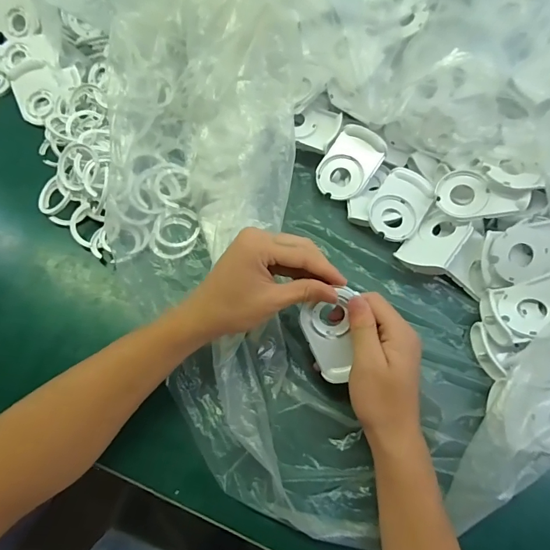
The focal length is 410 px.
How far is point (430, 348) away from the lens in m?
0.40

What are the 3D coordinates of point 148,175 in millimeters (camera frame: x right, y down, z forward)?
(-143, -112, 458)

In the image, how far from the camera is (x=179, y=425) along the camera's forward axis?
1.174ft

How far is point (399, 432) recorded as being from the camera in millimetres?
300

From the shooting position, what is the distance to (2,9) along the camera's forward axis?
0.56 m

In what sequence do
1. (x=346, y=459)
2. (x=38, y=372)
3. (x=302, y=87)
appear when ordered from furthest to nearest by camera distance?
1. (x=302, y=87)
2. (x=38, y=372)
3. (x=346, y=459)

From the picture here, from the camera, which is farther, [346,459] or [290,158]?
[290,158]

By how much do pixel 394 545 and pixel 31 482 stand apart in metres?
0.27

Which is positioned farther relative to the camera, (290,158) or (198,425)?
(290,158)

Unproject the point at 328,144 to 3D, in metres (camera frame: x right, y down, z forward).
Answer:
(0.061, -0.149, 0.463)

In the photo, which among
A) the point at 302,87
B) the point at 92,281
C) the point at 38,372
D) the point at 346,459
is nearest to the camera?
the point at 346,459

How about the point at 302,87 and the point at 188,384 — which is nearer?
the point at 188,384

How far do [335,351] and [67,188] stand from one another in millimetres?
343

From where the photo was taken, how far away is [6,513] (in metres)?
0.30

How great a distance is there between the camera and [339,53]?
475 mm

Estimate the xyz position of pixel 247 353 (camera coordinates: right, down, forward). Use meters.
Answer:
(-0.026, 0.074, 0.379)

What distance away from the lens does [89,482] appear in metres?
0.50

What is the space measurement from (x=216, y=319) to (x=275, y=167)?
18.5 cm

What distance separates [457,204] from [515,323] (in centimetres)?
13.2

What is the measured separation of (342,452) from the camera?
0.35 metres

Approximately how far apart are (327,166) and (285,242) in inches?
7.18

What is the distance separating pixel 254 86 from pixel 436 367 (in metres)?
0.34

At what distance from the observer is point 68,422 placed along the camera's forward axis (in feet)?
1.01
